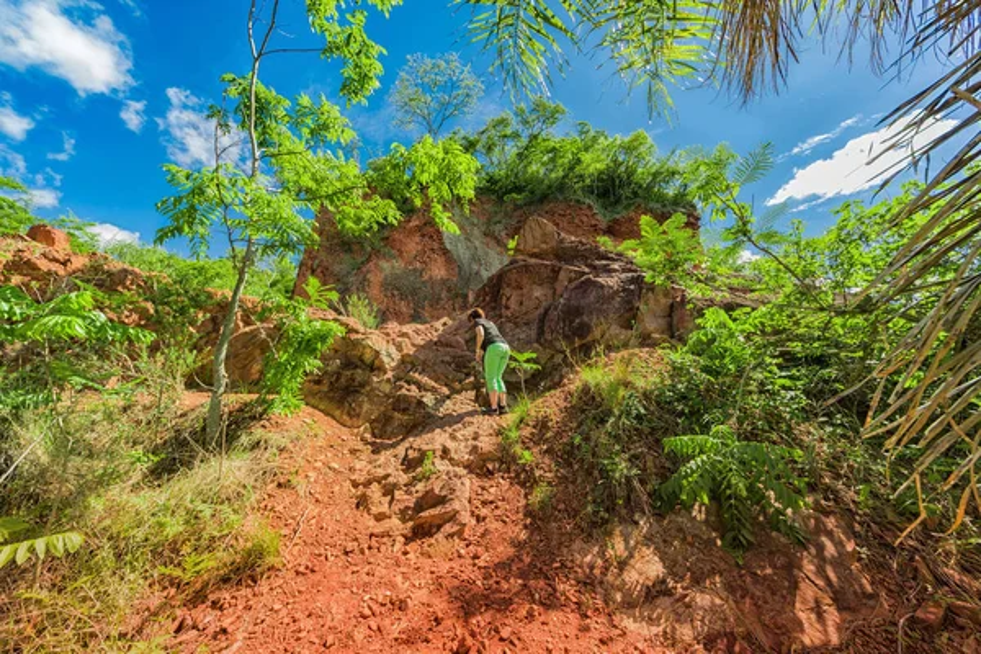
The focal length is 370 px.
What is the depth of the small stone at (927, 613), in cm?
230.9
